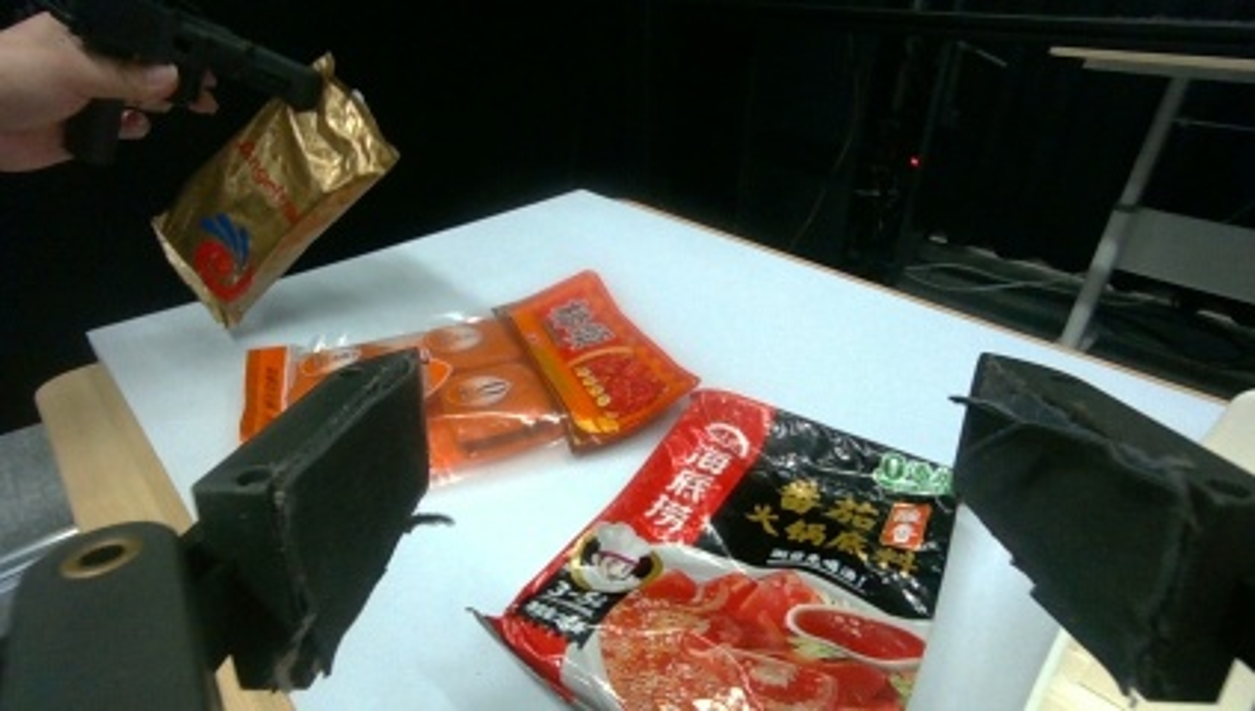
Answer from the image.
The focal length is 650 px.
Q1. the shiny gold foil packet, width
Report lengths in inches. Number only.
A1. 3.5

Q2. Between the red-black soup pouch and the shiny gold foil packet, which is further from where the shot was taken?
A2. shiny gold foil packet

